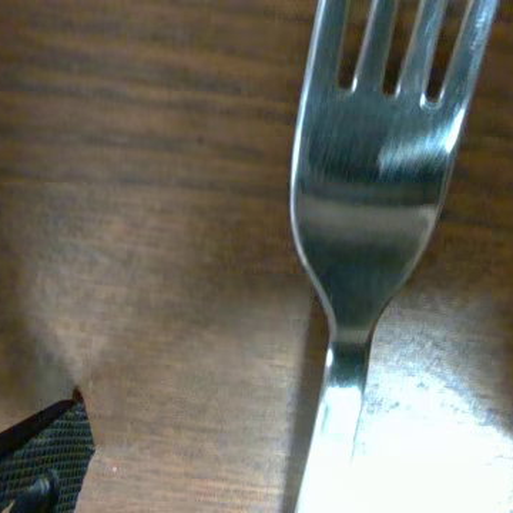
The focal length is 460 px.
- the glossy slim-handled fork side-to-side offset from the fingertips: right by 1.2 centimeters
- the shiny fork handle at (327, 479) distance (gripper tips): 1.7 centimeters
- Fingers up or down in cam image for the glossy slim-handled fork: up
